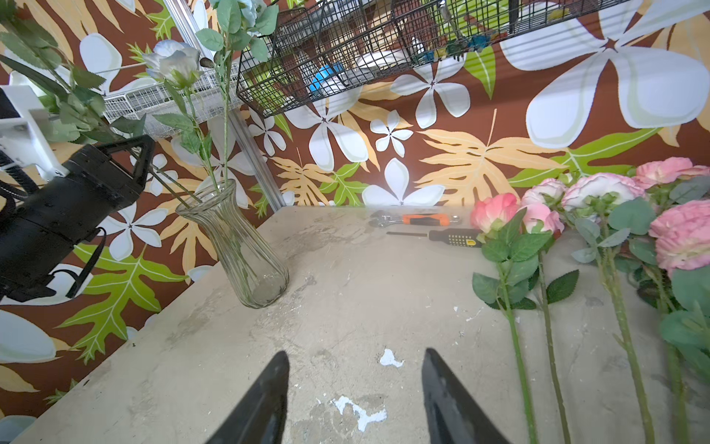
At what distance from the camera does the spot at (119, 374) appear in mm? Format: JSON
Answer:
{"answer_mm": 462}
Distance of the spot at (275, 370) from the lens in mm? Format: JSON
Answer:
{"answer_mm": 81}
From where this photo was taken, how far away is the spot at (241, 314) in mm? Format: JSON
Answer:
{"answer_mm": 483}
What's the depth of the spot at (61, 266) in this frame in mm? Format: JSON
Answer:
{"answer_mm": 497}
I need the actual distance from the spot at (241, 314) to the spot at (279, 323), not the on-screen one. Use mm. Format: JSON
Answer:
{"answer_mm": 102}
depth from camera for the spot at (250, 426)
Use mm. Format: JSON
Answer:
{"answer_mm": 62}
I'd like the distance from the camera to the spot at (279, 323). Use mm. Format: JSON
Answer:
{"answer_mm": 432}
